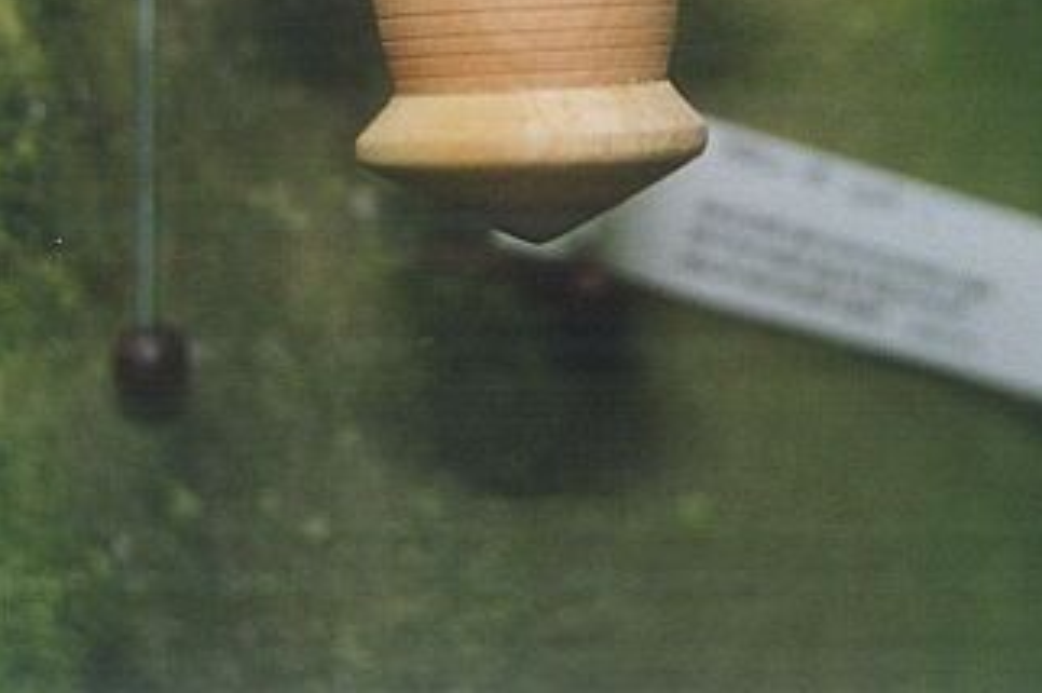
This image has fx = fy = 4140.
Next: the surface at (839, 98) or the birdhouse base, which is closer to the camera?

The birdhouse base.

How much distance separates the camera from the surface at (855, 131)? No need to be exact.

55 centimeters.

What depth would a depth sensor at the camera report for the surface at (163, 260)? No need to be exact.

55 centimeters.

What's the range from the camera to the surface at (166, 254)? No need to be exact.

55 centimeters.

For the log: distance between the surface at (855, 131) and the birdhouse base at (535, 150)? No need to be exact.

13 centimeters.

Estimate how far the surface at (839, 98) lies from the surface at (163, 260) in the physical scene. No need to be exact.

9 centimeters.

